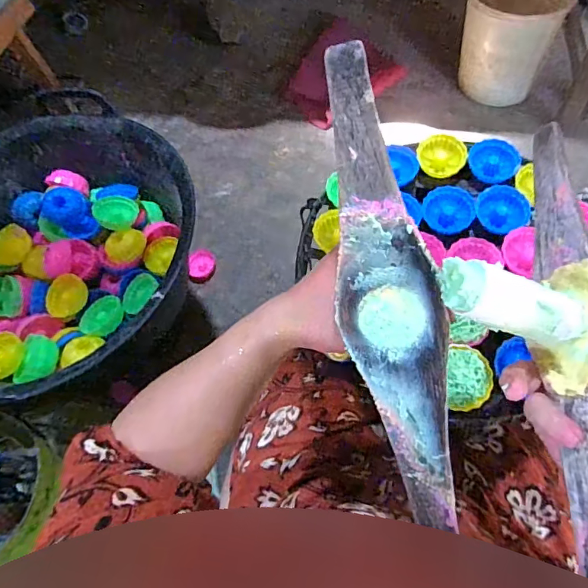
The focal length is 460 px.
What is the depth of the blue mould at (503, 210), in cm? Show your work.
Edges: (475, 210), (531, 210)
Real size ~ 6.8 cm
Size in pixels = 531 - 475 = 56 px
Distance = focal length * real size / size in pixels = 460 * 6.8 / 56 = 55.9 cm
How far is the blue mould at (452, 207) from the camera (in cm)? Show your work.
Edges: (422, 210), (475, 210)
Real size ~ 6.6 cm
Size in pixels = 475 - 422 = 53 px
Distance = focal length * real size / size in pixels = 460 * 6.6 / 53 = 57.3 cm
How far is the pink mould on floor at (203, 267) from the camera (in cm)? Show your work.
Edges: (202, 249), (202, 284)
Real size ~ 7.5 cm
Size in pixels = 284 - 249 = 35 px
Distance = focal length * real size / size in pixels = 460 * 7.5 / 35 = 98.6 cm
